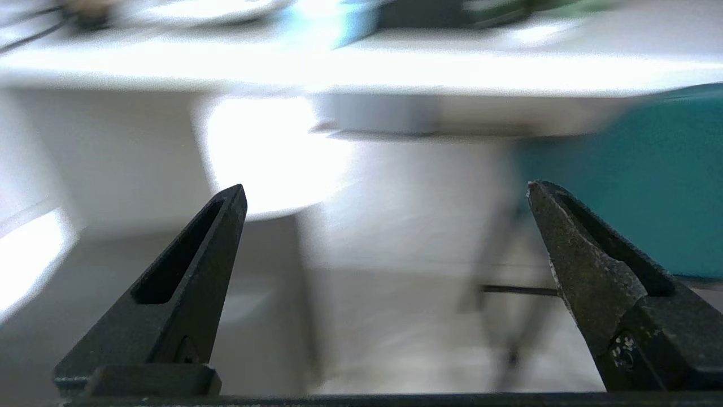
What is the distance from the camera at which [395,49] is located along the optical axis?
505mm

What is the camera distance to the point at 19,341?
1.431ft

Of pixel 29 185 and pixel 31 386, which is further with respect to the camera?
pixel 29 185

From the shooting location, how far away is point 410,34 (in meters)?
0.574

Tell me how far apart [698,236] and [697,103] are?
206 mm

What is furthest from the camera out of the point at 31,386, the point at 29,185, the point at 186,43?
the point at 29,185

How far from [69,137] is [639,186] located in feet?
3.196

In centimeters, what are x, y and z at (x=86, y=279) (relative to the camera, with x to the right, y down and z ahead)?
(-39.6, 10.8, 51.7)

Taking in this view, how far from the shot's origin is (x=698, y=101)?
367 millimetres

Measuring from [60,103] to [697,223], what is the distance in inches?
41.96

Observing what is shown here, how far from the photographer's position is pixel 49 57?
475 mm

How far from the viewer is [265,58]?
0.454 meters

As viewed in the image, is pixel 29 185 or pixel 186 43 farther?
pixel 29 185

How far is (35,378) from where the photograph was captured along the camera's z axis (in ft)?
1.302

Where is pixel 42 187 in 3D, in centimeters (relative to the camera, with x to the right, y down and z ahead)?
(-59.9, -3.1, 67.7)

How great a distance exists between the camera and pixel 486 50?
19.77 inches

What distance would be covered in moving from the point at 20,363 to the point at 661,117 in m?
0.756

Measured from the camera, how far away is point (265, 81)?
1.519ft

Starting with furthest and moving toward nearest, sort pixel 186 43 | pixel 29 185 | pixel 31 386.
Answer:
pixel 29 185
pixel 186 43
pixel 31 386

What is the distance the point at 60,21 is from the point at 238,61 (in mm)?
351

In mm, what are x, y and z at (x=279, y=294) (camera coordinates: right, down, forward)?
(-117, 127, 511)

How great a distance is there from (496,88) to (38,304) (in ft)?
2.139

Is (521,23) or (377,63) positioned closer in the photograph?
(377,63)
